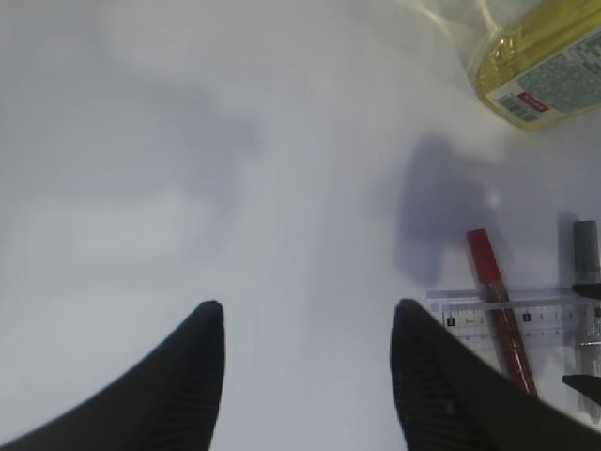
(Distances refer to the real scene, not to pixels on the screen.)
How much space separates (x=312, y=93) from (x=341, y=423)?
0.671 feet

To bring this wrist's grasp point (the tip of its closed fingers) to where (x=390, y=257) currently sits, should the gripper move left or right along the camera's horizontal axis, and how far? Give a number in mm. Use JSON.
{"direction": "right", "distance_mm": 54}

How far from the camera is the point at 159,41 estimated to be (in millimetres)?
282

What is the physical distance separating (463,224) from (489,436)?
25.0 centimetres

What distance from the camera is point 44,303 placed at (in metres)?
0.267

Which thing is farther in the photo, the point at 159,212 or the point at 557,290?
the point at 557,290

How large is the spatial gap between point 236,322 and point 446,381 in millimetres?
211

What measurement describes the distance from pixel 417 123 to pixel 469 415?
25.0cm

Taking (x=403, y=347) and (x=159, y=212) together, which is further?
(x=159, y=212)

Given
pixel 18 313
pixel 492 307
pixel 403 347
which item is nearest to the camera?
pixel 403 347

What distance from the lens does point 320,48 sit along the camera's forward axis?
11.62 inches

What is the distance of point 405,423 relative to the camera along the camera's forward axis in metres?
0.108

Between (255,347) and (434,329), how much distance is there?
7.72 inches

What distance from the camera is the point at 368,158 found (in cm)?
29.5

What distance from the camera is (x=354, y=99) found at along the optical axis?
0.972 feet

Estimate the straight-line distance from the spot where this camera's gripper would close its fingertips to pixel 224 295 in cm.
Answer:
16.7

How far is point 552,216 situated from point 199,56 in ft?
0.820

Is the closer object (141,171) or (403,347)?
(403,347)

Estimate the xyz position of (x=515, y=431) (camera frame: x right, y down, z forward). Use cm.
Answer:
(3.0, 3.1, 6.6)

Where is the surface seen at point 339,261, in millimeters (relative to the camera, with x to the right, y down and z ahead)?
(24, 32, 289)

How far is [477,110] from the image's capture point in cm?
30.7

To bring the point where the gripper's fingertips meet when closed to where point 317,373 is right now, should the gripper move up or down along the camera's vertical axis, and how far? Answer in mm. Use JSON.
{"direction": "down", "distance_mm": 68}

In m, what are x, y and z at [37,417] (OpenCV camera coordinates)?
(-0.149, 0.117, 0.263)

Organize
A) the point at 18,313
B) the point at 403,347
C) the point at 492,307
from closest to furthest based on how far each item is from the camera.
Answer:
the point at 403,347, the point at 18,313, the point at 492,307

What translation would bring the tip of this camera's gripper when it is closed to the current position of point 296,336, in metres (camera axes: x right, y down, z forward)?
(-0.005, 0.046, 0.162)

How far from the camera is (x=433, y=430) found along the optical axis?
90 millimetres

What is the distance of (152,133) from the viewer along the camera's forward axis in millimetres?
279
